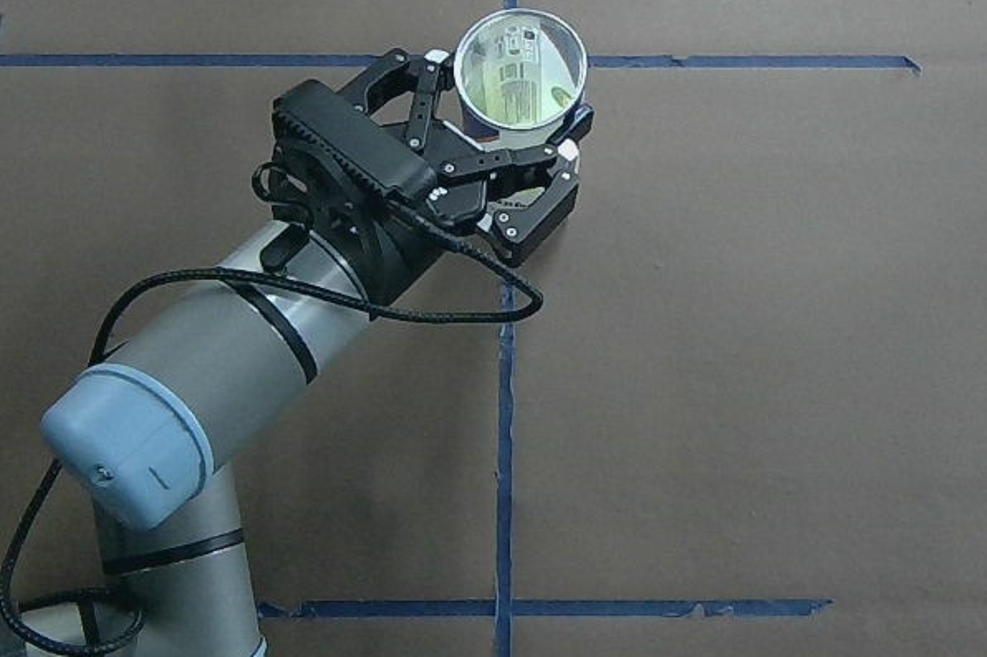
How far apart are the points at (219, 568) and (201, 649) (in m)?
0.041
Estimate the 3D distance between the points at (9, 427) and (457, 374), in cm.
30.8
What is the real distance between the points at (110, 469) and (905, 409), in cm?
53.1
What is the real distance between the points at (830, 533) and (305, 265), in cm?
41.8
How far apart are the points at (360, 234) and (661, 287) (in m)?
0.331
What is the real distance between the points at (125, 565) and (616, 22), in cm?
52.6
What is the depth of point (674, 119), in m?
0.884
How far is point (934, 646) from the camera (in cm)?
75.2
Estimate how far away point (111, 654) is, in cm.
58.1
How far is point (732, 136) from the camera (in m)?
0.882
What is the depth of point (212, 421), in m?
0.534
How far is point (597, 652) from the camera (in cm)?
74.4
